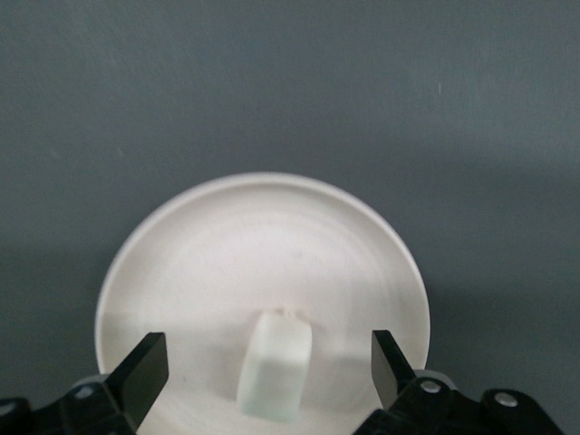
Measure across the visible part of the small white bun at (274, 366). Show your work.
Real size: about 6.3 cm
Opposite edges: (262, 417), (288, 314)
Size in pixels = sqrt((288 - 262)^2 + (417 - 314)^2) = 106 px
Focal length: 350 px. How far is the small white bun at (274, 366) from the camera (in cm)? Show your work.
Depth = focal length * real size / size in pixels = 350 * 6.3 / 106 = 20.8 cm
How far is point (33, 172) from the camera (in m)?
0.214
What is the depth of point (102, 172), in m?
0.218
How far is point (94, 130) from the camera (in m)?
0.213
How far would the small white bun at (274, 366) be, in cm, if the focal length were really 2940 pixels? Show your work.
Depth = focal length * real size / size in pixels = 2940 * 6.3 / 106 = 174.7 cm
